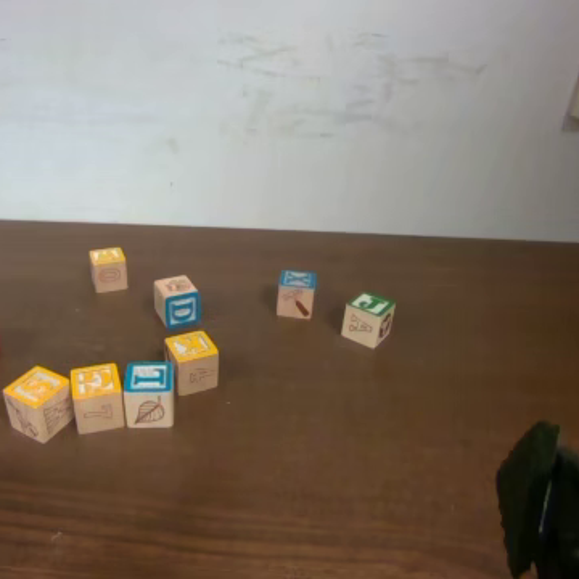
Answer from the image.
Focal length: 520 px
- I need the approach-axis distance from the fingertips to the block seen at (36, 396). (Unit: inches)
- 7.6 in.
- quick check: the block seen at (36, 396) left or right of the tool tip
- Left.
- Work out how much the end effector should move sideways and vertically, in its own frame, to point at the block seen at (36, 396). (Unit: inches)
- Left: 4.3 in / down: 4.9 in.
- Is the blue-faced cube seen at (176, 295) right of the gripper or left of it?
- Left.
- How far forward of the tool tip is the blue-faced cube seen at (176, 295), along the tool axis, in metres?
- 0.321 m.
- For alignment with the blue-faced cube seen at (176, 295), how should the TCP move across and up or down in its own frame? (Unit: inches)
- Left: 1.3 in / down: 4.5 in.
